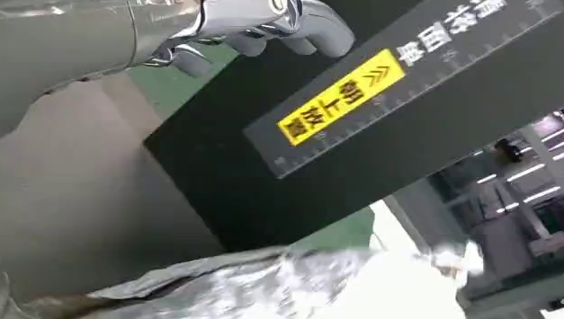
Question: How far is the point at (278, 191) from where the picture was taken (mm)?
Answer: The depth is 330 millimeters.

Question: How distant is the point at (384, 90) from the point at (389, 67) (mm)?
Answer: approx 16 millimeters

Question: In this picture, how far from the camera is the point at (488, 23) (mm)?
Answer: The point at (488, 23) sits about 236 millimeters away.

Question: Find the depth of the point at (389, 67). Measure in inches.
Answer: It's about 10.4 inches away.

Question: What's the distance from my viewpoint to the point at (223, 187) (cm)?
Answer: 34.7 centimeters from the camera.

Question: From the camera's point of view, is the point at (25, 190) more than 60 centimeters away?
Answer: nope

